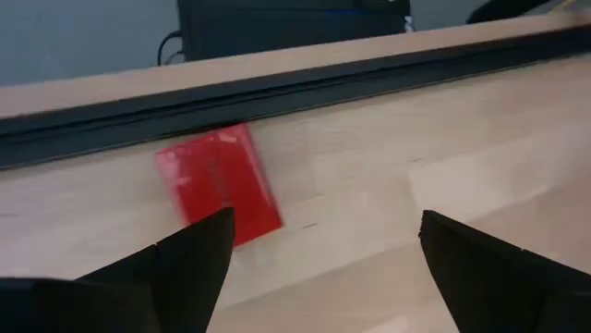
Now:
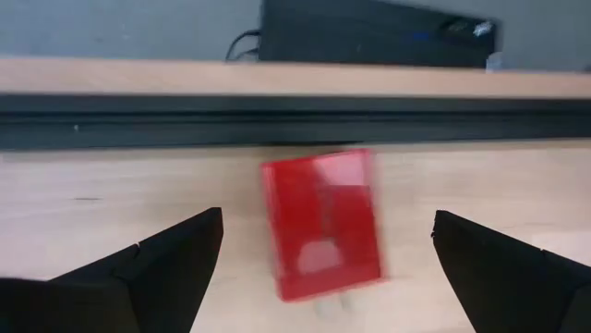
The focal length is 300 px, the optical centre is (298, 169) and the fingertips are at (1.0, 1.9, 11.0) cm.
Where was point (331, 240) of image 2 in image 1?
[229, 205]
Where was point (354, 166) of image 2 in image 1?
[235, 141]
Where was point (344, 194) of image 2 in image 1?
[231, 166]
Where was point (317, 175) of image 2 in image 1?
[205, 154]
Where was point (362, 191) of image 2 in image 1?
[245, 161]
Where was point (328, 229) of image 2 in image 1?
[224, 197]
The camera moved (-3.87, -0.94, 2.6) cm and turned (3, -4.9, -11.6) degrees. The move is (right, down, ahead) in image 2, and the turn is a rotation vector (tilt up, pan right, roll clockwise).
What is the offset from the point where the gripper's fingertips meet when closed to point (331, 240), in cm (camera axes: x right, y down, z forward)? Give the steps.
Same point in image 1: (229, 205)
Lens distortion: small
With the camera's turn undone = (229, 205) rotated by (-3, 4.9, 11.6) degrees = (248, 208)
Parallax in x = 248 - 331 = -83 px
Pixels from centre = 248 - 298 = -50 px
Depth = (focal length × move right - pixels from centre × move ahead) / parallax = (300 × (-3.87) - (-50) × 2.6) / (-83) = (-1161 - (-130)) / (-83) = -1031 / (-83) = 12.4 cm
Right of the camera = (x - centre x) × depth / focal length = (331 - 298) × 12.4 / 300 = 1.4 cm
Down from the camera = (y - centre y) × depth / focal length = (240 - 169) × 12.4 / 300 = 2.9 cm
From the fingertips = (right, down, depth) - fingertips = (1.4, 2.9, 12.4) - (1.0, 1.9, 11.0) = (0.4, 1.0, 1.4) cm
Between the fingers? maybe
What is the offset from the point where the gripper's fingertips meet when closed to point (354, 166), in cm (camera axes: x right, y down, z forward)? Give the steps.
Same point in image 1: (235, 141)
Lens distortion: small
With the camera's turn undone = (235, 141) rotated by (-3, 4.9, 11.6) degrees = (267, 148)
Parallax in x = 267 - 354 = -87 px
Pixels from centre = 267 - 298 = -31 px
Depth = (focal length × move right - pixels from centre × move ahead) / parallax = (300 × (-3.87) - (-31) × 2.6) / (-87) = (-1161 - (-80.6)) / (-87) = -1080.4 / (-87) = 12.4 cm
Right of the camera = (x - centre x) × depth / focal length = (354 - 298) × 12.4 / 300 = 2.3 cm
Down from the camera = (y - centre y) × depth / focal length = (166 - 169) × 12.4 / 300 = -0.1 cm
From the fingertips = (right, down, depth) - fingertips = (2.3, -0.1, 12.4) - (1.0, 1.9, 11.0) = (1.3, -2.0, 1.4) cm
Between the fingers? no
